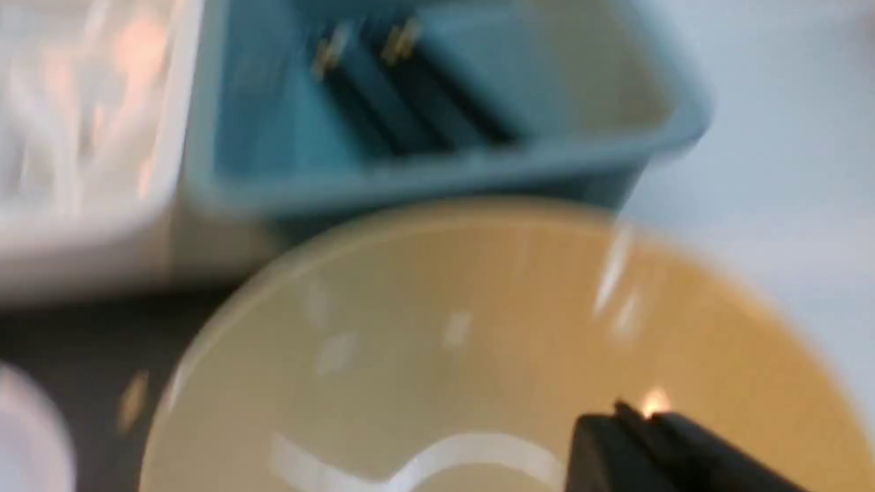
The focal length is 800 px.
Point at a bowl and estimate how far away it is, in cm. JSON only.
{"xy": [460, 390], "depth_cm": 33.7}
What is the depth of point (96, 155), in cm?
47.0
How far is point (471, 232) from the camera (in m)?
0.321
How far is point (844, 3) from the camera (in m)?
0.488
